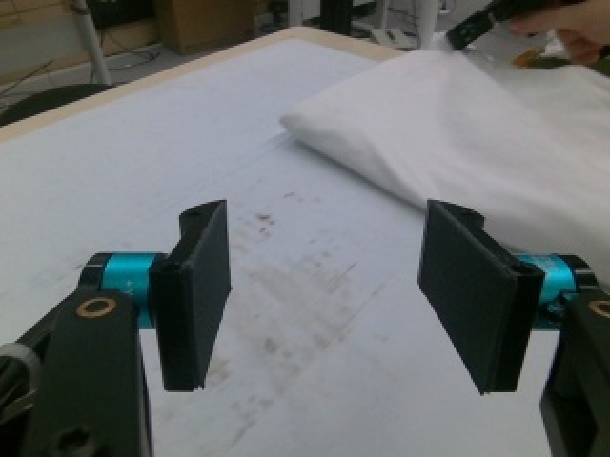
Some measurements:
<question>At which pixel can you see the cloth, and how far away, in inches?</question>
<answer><532, 122>, 15 inches</answer>
